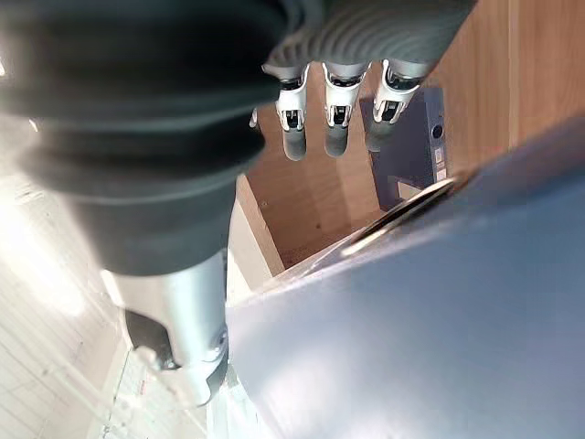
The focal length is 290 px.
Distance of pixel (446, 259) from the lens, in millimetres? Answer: I'd estimate 62 mm.
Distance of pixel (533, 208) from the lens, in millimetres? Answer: I'd estimate 49 mm.
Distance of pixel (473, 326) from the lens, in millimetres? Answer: I'd estimate 64 mm.
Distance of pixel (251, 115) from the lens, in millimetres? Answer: I'd estimate 61 mm.
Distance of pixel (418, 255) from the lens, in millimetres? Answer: I'd estimate 66 mm.
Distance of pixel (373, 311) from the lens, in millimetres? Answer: I'd estimate 82 mm.
